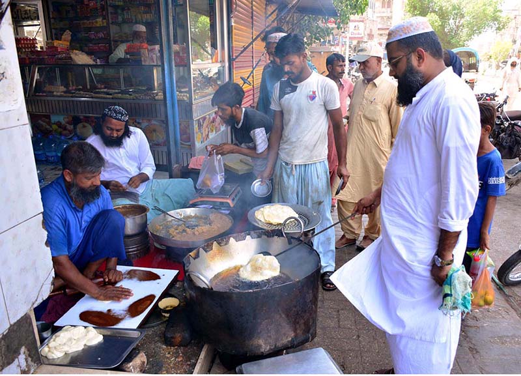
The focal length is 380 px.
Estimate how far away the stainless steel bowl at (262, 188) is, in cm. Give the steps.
Edges: (250, 188), (271, 188)
Physical span ≈ 24.2 cm
Span in the image = 271 - 250 = 21 px
Distance from the camera = focal length · physical span / span in the image = 380 · 24.2 / 21 = 437.9 cm
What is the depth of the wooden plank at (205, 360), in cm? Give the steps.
Edges: (208, 344), (196, 374)
Physical span ≈ 21.3 cm
Span in the image = √((208 - 196)² + (374 - 344)²) = 32 px
Distance from the camera = focal length · physical span / span in the image = 380 · 21.3 / 32 = 252.9 cm
